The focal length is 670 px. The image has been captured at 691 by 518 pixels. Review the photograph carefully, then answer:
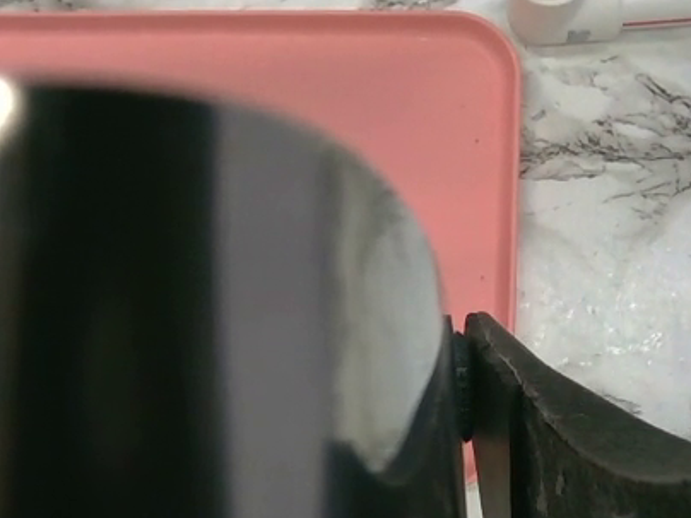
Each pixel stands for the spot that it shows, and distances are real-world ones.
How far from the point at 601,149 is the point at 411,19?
110 mm

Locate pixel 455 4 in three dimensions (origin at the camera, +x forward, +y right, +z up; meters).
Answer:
(0.330, 0.055, 0.128)

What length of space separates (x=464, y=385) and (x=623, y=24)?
0.236 meters

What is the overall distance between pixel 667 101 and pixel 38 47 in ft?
1.057

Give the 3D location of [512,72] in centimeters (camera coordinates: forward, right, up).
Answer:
(30.8, 7.8, 8.7)

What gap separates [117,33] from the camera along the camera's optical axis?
35.3 cm

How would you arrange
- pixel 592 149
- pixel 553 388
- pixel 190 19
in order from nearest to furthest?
pixel 553 388
pixel 592 149
pixel 190 19

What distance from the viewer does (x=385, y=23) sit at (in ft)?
1.066

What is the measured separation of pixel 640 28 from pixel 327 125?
15.2 cm

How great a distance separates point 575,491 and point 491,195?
0.248 metres

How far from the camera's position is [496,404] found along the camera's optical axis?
0.111 metres

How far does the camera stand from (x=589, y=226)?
0.990 feet

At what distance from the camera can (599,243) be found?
30.0cm

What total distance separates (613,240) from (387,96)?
0.126 meters

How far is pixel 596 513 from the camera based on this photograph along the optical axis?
65 millimetres

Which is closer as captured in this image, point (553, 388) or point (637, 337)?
point (553, 388)

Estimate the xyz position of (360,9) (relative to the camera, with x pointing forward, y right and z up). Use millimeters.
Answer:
(338, 7, 127)

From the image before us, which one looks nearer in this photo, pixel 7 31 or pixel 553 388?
pixel 553 388

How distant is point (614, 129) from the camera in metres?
0.307

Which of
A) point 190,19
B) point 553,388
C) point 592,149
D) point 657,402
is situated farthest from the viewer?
point 190,19

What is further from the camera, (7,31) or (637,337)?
(7,31)

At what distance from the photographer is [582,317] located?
29.6cm

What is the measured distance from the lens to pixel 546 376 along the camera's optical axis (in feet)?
0.342
